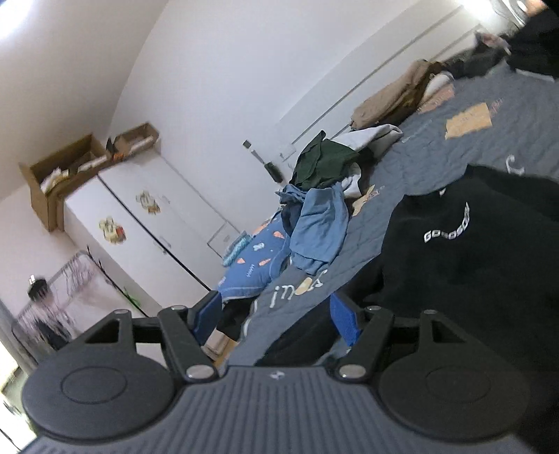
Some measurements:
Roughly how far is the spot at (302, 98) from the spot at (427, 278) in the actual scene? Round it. Best guess: 166 cm.
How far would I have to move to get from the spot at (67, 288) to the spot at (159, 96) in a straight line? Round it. Roughly 190 cm in a straight line.
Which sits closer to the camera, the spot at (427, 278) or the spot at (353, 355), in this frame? The spot at (353, 355) sits closer.
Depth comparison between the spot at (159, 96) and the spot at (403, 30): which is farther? The spot at (159, 96), it's more distant.
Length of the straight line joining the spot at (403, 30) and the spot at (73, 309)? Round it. Best guess: 318 cm.
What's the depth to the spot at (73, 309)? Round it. Depth: 160 cm.
